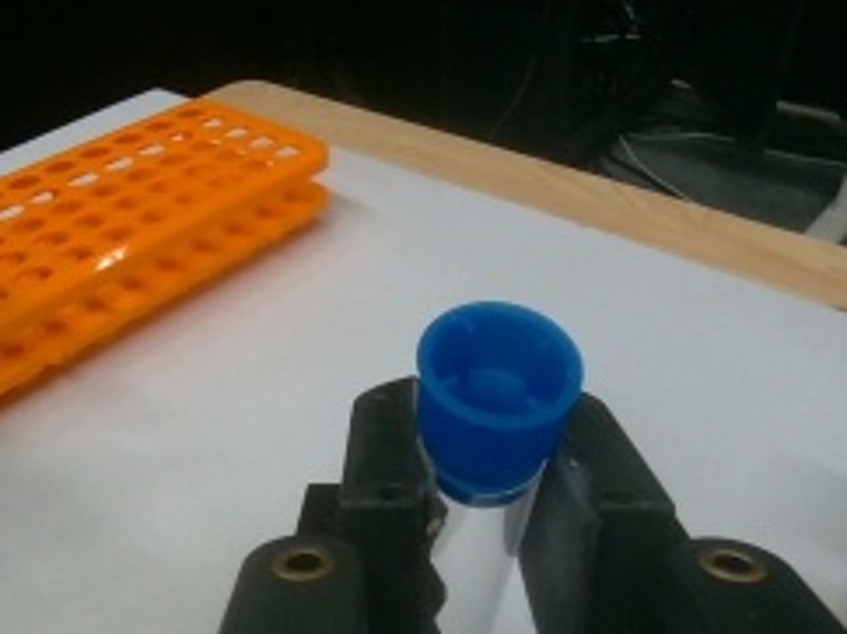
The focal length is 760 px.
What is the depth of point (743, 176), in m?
1.757
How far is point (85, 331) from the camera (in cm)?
35.7
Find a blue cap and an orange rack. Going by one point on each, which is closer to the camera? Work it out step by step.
Blue cap: at (498, 359), depth ≈ 8.6 cm
Orange rack: at (71, 246), depth ≈ 35.9 cm
Compare the depths: 8.6 < 35.9
Answer: blue cap
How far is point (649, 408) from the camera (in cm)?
32.8
